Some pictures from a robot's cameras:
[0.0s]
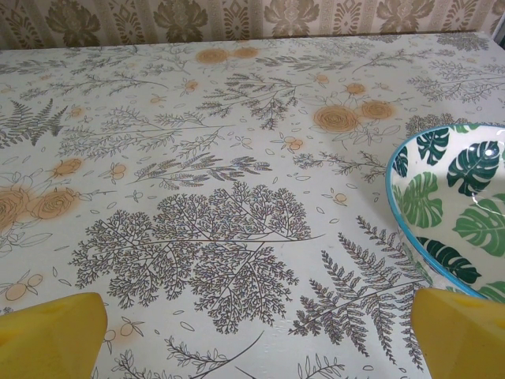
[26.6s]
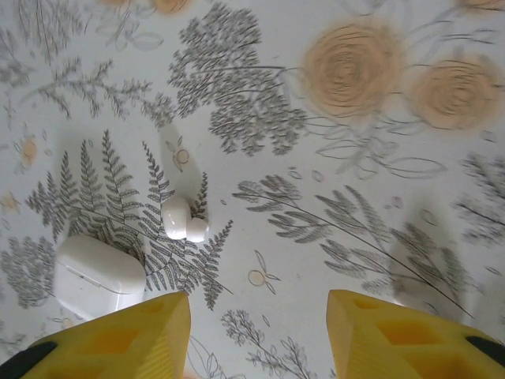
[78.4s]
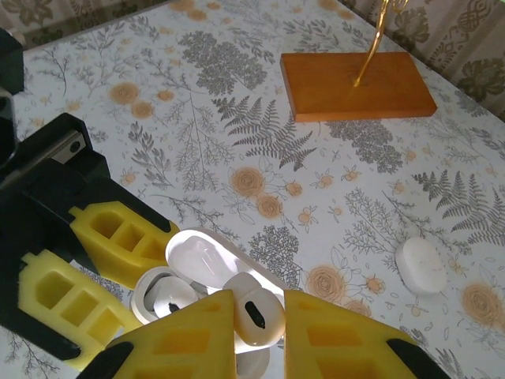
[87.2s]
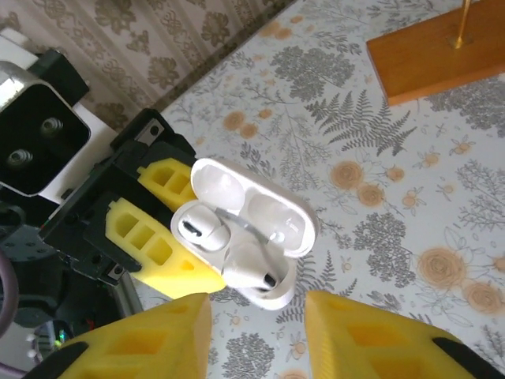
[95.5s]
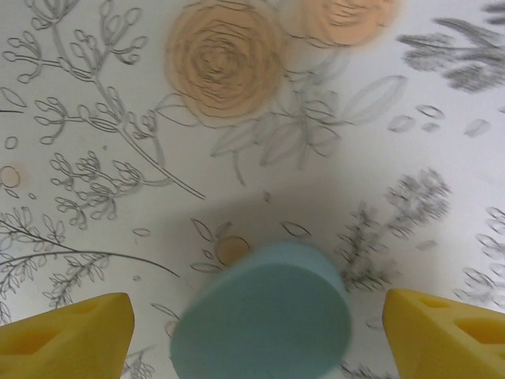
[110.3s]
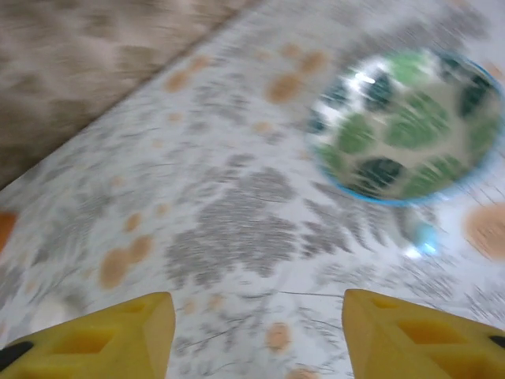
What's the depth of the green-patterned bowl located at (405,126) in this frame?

249 millimetres.

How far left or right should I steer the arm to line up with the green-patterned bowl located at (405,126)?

Right 123 millimetres.

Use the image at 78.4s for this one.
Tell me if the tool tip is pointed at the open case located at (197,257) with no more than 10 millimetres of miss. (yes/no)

No.

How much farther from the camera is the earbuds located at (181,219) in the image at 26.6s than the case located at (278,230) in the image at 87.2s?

37 millimetres.

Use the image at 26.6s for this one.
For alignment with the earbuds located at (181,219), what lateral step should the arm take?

Left 37 millimetres.

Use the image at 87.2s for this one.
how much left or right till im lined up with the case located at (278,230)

Right 8 millimetres.

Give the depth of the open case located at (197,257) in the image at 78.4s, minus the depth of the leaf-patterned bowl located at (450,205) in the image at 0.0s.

-75 millimetres.

